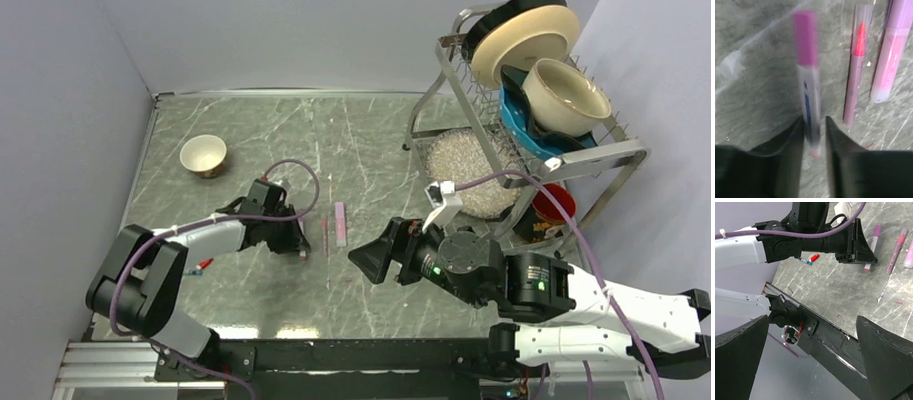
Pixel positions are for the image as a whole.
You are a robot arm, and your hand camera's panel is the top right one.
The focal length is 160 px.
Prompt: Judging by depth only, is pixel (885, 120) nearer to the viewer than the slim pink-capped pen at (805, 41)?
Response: no

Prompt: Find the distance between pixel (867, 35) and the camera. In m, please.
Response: Roughly 0.135 meters from the viewpoint.

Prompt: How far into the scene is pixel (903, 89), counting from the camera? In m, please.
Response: Estimated at 0.211 meters.

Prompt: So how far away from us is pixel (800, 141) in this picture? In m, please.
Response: Looks like 0.122 meters.

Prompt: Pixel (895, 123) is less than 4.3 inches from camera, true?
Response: no

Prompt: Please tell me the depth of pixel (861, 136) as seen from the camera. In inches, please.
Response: It's about 8.4 inches away.

